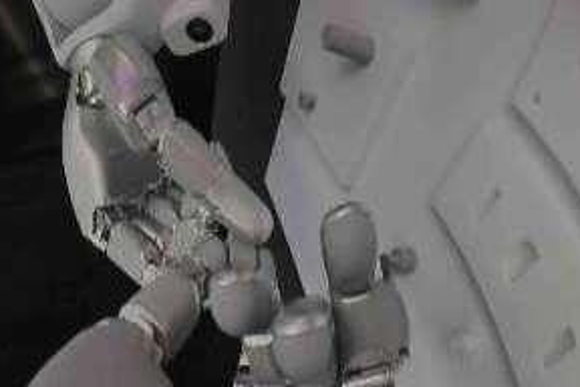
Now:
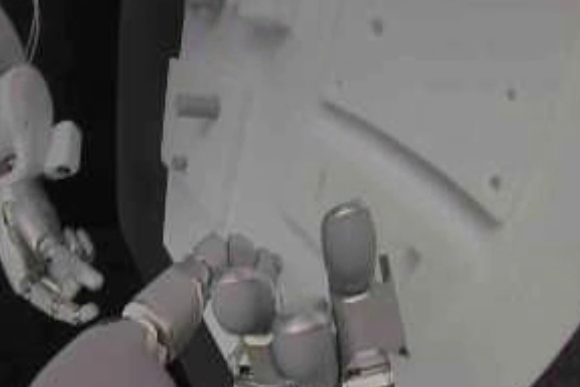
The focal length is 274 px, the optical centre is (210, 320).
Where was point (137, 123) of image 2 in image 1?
[251, 43]
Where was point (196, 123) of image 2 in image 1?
[338, 63]
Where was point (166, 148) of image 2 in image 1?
[287, 78]
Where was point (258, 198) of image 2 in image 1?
[402, 177]
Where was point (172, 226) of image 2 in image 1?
[281, 170]
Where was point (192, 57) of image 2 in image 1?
out of view
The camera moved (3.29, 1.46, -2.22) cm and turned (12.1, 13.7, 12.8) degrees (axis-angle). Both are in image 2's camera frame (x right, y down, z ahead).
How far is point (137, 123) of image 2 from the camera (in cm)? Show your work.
Match in image 1: (251, 43)
Lens distortion: too large to triangulate
Depth ≈ 43.7 cm
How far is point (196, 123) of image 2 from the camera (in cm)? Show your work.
Match in image 1: (338, 63)
Lens distortion: too large to triangulate
Depth ≈ 23.9 cm
